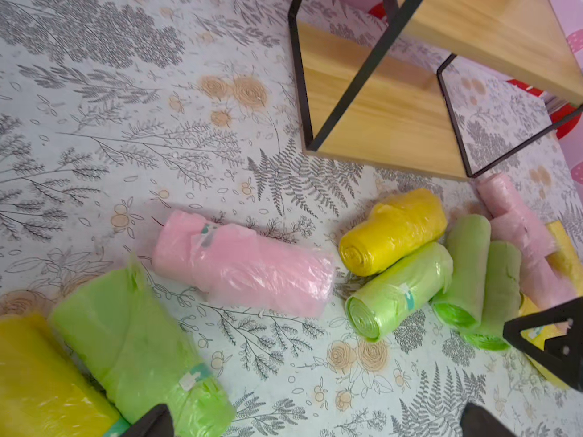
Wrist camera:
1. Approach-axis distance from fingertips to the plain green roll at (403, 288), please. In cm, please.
19.1 centimetres
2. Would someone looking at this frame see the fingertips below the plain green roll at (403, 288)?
yes
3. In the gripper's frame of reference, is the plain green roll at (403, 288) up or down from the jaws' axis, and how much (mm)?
86 millimetres down
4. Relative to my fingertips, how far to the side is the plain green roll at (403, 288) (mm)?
82 millimetres to the right
